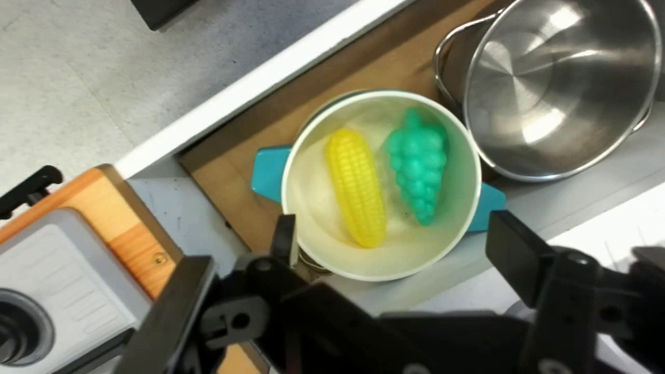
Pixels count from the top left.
**Question:** Distance of the spot at (20, 49) relative to the spot at (506, 141)? Report lengths in inches. No need to be exact. Leave out the unit.
**Answer:** 34

**Question:** Estimate how far from the lens the spot at (566, 75) is. Report lengths in inches. No need to be exact. Leave out the unit.
**Answer:** 10

**Question:** How far into the scene is the spot at (506, 141), counting from the camera? Report lengths in inches. No need to be exact. Leave out the unit.
**Answer:** 10

